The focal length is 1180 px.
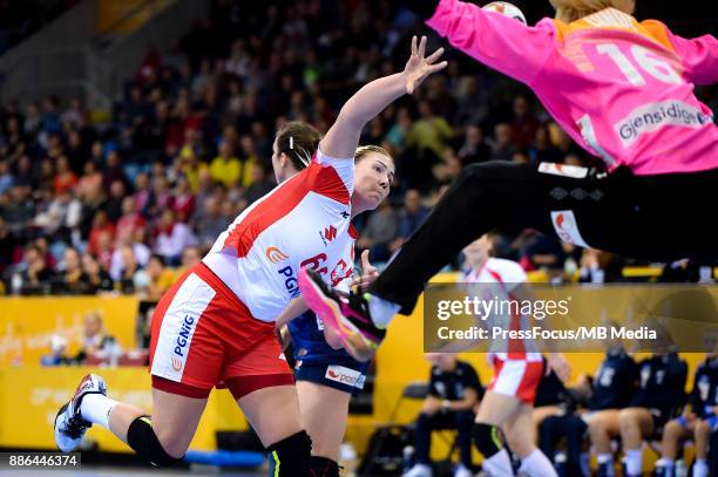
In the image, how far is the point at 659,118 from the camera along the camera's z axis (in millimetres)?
4320

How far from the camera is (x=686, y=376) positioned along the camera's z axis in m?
10.1

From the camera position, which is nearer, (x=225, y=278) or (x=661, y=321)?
(x=225, y=278)

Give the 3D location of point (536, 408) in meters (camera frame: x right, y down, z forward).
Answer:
(1.62, 1.55, 10.77)

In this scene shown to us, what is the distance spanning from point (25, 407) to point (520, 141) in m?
6.75

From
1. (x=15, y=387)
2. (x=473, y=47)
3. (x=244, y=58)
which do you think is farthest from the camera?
(x=244, y=58)

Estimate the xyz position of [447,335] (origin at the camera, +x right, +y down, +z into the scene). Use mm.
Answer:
(632, 694, 8406)

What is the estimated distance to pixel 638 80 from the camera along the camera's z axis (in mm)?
4375

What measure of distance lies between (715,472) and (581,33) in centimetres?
574

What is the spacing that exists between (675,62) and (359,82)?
1368 centimetres

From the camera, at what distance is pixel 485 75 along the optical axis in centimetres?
1675

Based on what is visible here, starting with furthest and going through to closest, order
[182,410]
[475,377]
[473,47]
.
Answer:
[475,377] → [182,410] → [473,47]

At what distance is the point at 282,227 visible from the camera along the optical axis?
18.3 feet

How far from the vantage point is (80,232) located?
1858 centimetres

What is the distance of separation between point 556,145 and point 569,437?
179 inches

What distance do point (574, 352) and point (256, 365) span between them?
17.1ft

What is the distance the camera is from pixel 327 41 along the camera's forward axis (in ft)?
66.0

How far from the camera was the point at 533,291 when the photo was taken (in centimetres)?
917

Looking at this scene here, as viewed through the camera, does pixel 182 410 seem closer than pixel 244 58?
Yes

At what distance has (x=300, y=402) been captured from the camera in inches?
251

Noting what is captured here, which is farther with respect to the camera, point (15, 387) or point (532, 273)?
point (15, 387)

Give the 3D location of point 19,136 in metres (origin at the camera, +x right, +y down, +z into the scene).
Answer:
(-6.47, -1.94, 22.45)

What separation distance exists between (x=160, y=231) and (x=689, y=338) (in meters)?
10.0
